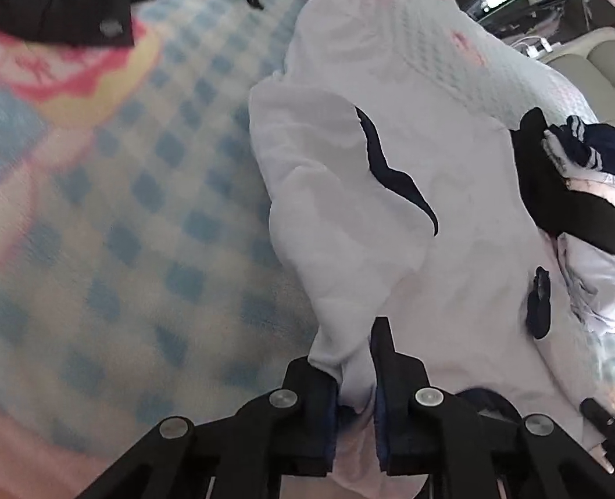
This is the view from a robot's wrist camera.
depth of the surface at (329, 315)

Close to 10.7 cm.

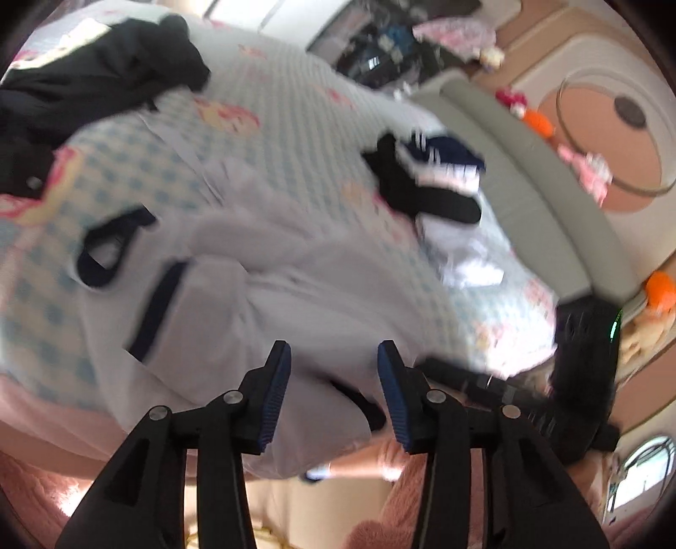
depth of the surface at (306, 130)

Close to 46.4 cm.

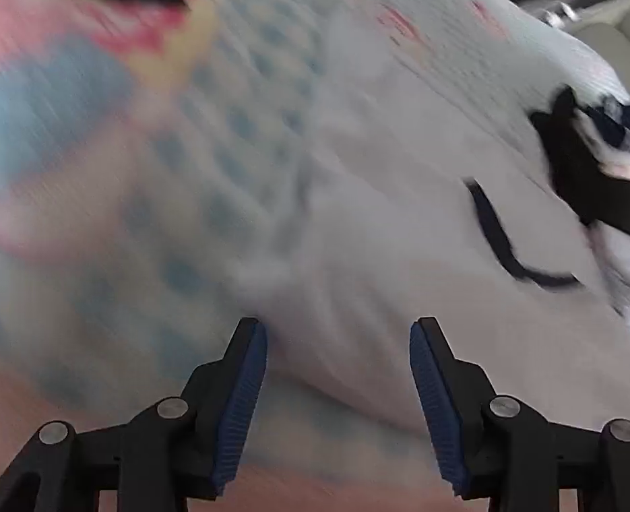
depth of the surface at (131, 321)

Close to 10.1 cm.

